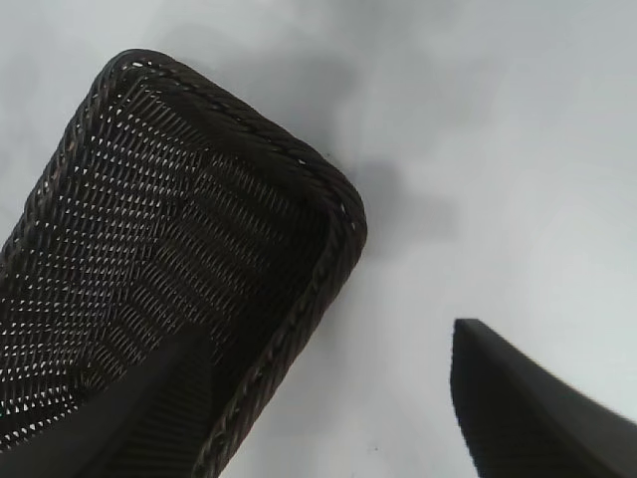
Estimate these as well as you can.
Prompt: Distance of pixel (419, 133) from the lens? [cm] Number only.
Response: 34.3

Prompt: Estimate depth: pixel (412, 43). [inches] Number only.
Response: 14.0

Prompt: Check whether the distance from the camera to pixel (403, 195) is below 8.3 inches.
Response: no

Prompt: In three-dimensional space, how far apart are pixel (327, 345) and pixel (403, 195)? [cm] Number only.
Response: 11.3

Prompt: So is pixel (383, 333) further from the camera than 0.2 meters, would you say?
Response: yes

